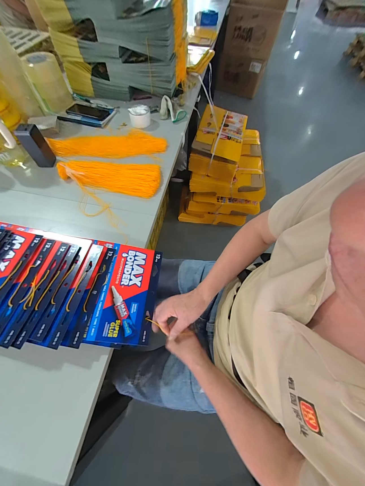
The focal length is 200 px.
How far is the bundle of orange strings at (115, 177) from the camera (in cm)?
65.0
